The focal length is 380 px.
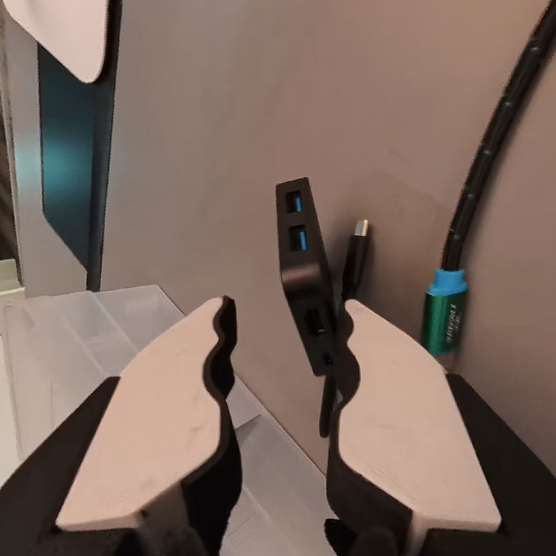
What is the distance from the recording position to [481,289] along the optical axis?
0.147 metres

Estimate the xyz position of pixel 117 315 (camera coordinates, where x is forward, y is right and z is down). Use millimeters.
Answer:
(257, -107, 29)

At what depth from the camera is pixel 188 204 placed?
25.7 centimetres

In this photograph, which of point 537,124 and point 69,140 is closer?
point 537,124

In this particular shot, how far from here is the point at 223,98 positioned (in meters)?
0.218

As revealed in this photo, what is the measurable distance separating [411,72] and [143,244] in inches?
8.72

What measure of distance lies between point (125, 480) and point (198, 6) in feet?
0.746

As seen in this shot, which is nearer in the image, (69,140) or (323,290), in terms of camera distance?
(323,290)

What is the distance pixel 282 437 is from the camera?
9.27 inches

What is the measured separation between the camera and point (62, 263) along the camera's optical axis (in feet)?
1.400

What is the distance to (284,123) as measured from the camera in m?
0.195

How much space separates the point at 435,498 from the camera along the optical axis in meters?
0.060

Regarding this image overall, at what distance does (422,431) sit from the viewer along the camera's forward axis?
0.073m

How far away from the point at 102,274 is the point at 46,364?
0.568ft

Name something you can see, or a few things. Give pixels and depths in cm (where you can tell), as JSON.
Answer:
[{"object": "blue collar", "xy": [450, 282], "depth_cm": 14.1}, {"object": "black switch", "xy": [300, 263], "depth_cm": 12.9}, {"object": "black braided cable", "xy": [524, 71]}]

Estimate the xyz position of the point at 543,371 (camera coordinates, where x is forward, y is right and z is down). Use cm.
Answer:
(13.6, 9.9, 3.6)

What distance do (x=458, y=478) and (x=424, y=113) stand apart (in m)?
0.131
